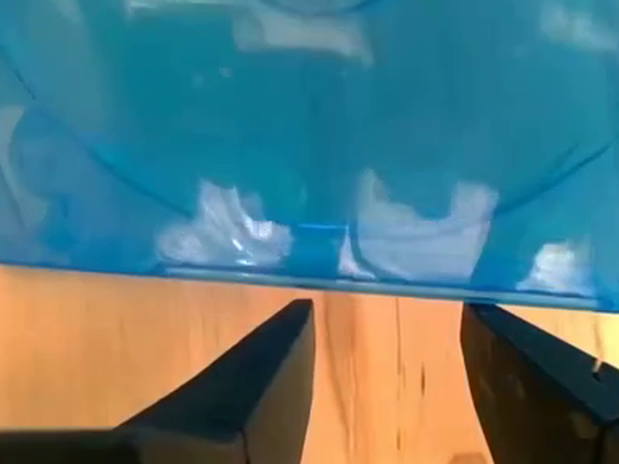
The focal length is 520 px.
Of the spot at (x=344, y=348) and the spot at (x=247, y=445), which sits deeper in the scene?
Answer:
the spot at (x=344, y=348)
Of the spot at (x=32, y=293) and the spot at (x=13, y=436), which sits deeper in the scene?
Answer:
the spot at (x=32, y=293)
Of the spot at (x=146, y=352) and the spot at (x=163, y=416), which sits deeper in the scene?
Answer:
the spot at (x=146, y=352)
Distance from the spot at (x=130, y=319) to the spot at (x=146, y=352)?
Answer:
0.8 cm
